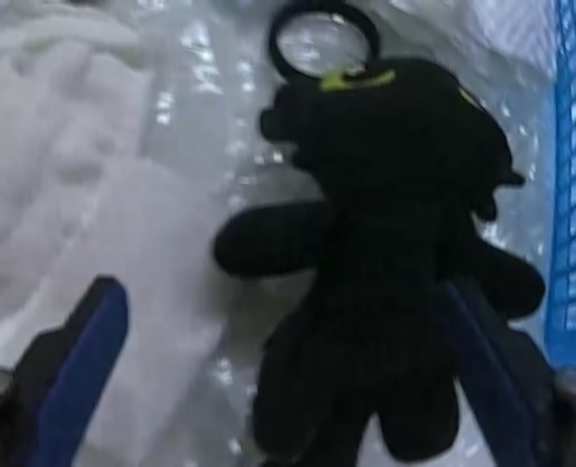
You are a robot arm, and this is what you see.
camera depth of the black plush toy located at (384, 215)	4.6 inches
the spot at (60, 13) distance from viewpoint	7.0 inches
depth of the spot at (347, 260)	4.6 inches
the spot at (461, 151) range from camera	4.5 inches
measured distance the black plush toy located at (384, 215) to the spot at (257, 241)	1.3 inches
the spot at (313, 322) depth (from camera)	4.6 inches
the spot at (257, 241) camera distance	5.1 inches
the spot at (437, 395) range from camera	4.5 inches
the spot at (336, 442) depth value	4.6 inches
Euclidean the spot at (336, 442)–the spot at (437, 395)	1.1 inches
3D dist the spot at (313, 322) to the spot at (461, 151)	2.1 inches
